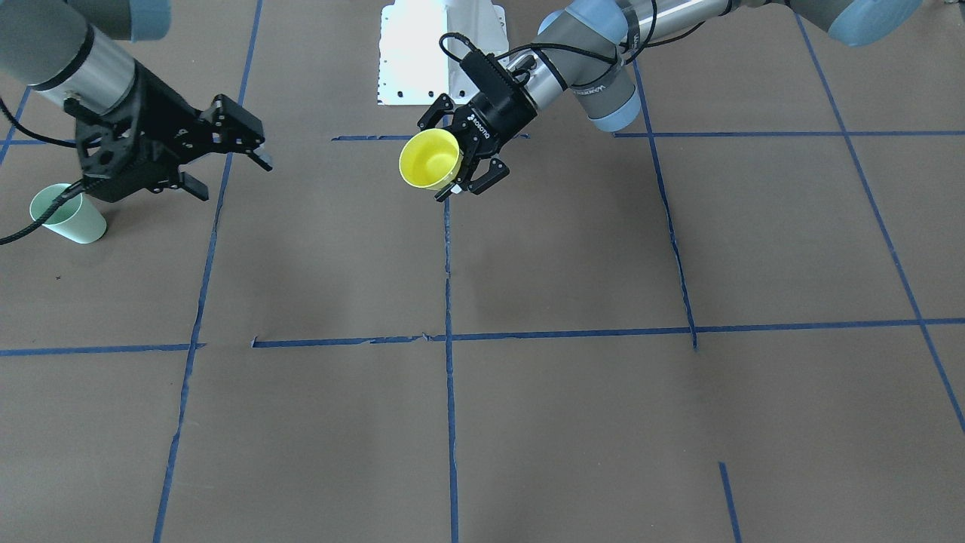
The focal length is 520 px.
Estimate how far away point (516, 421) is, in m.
0.786
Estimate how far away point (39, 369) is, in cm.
78.5
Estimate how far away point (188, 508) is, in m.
0.722
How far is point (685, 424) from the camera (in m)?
0.793
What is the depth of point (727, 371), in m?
0.832
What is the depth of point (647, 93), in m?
1.065
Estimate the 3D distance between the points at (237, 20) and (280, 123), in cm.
29.1
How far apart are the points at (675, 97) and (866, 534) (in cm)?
81.6
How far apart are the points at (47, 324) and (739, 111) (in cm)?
129.4
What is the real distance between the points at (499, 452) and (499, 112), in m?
0.478
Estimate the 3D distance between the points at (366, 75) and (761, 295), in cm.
84.7
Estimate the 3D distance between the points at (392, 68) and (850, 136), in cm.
92.5
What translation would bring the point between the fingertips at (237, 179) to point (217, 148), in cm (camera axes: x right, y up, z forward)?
1.3, 2.0, -7.3
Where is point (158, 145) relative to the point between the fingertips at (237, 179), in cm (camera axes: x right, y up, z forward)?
-1.9, 1.0, -12.3
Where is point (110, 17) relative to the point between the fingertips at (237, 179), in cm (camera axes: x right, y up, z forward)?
-7.3, 14.0, -11.3
